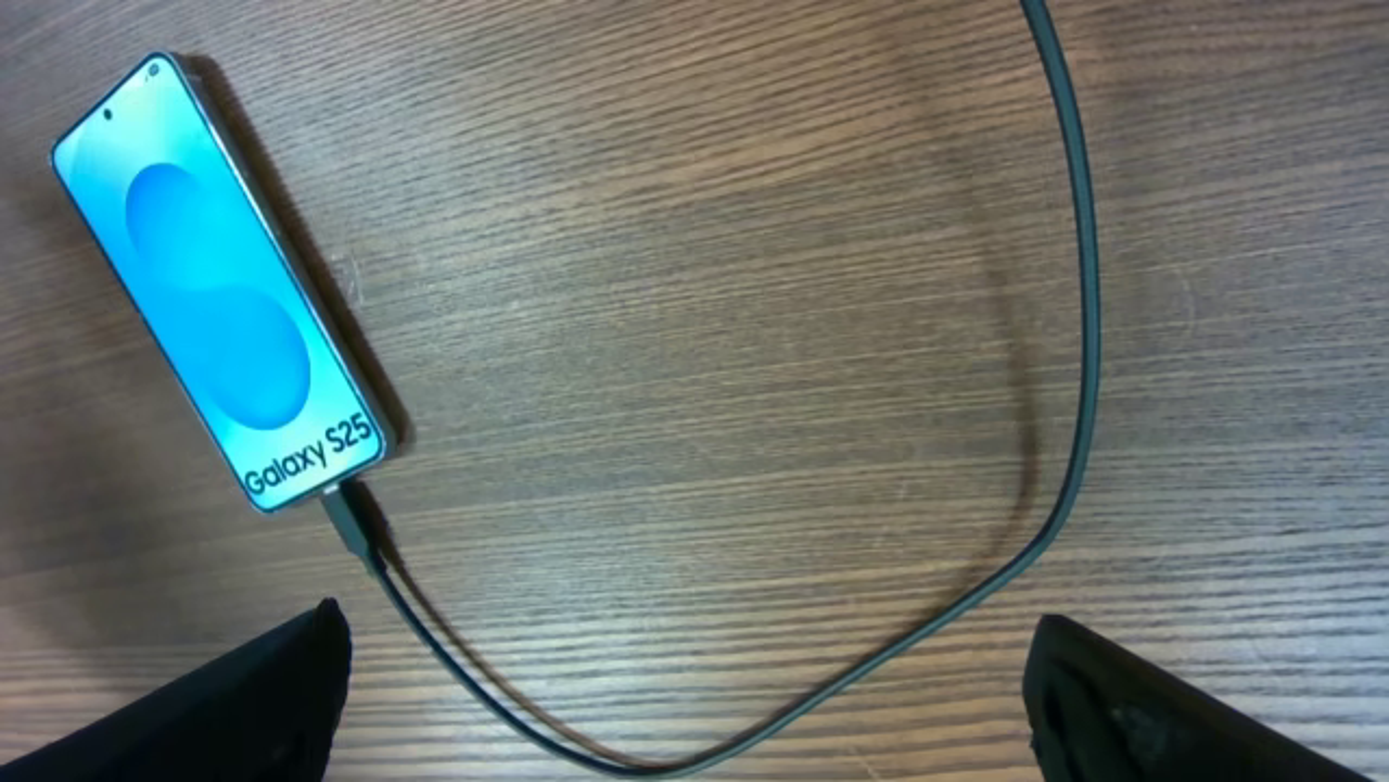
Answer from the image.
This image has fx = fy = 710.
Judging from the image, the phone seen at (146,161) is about 5.7 inches long.
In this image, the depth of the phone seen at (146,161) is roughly 9.0 inches.
